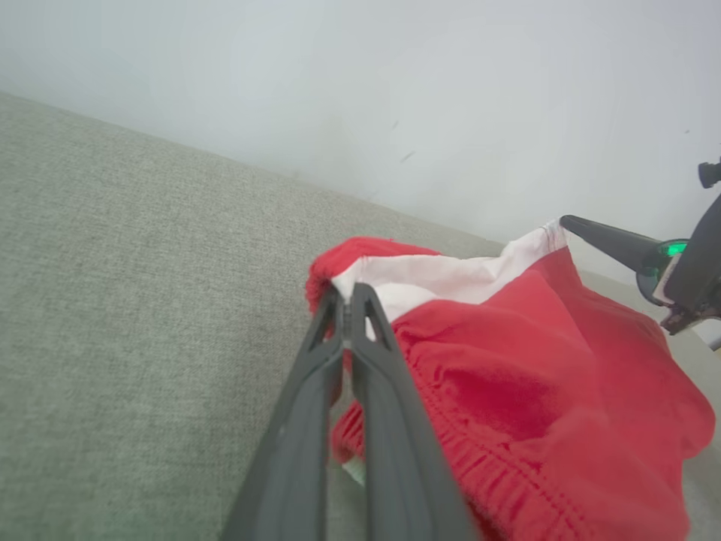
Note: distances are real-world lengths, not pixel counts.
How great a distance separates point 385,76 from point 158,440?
391 mm

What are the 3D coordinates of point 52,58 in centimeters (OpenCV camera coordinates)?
(-28.1, -19.4, 30.8)

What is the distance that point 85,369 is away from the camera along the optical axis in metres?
0.11

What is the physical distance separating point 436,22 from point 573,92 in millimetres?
196

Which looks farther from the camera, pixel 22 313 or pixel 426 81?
pixel 426 81

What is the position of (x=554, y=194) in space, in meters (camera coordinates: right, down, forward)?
(0.281, -0.111, 0.539)

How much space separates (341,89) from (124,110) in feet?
0.72

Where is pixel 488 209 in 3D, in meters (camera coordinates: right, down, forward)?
(0.183, -0.088, 0.532)

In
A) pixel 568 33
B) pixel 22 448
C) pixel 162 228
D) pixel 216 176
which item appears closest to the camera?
pixel 22 448

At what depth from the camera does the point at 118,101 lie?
343 mm

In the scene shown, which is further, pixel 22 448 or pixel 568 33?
pixel 568 33

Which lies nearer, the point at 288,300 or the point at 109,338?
the point at 109,338

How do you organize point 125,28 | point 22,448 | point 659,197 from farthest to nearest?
point 659,197, point 125,28, point 22,448

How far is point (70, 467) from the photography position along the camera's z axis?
0.288 ft

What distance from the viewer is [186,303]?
143 mm

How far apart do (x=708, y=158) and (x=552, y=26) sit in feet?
1.22

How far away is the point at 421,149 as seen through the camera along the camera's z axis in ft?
1.48

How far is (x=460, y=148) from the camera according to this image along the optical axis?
18.07 inches

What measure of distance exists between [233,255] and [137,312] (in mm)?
57

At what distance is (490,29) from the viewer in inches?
14.84

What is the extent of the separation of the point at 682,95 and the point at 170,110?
62.1cm

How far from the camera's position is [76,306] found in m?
0.12

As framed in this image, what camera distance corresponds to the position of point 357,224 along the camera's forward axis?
272 millimetres
